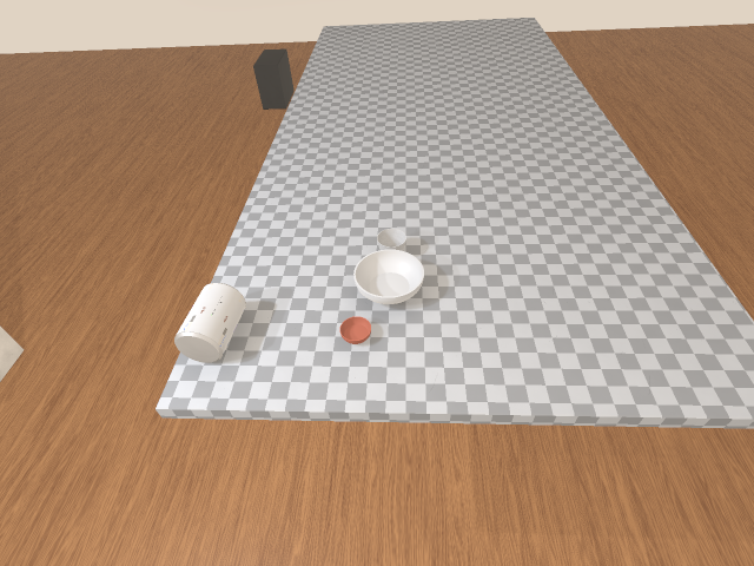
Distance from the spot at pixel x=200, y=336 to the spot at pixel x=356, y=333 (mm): 234 mm
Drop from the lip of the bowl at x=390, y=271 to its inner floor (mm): 34 mm
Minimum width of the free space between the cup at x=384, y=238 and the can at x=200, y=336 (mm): 258 mm
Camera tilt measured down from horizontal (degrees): 45°
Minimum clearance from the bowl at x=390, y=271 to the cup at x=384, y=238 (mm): 7 mm
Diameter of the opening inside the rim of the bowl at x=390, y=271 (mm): 115 mm
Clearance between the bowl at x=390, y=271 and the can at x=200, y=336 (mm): 184 mm
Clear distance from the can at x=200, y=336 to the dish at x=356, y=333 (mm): 165 mm
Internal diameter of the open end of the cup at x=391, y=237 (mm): 53 mm
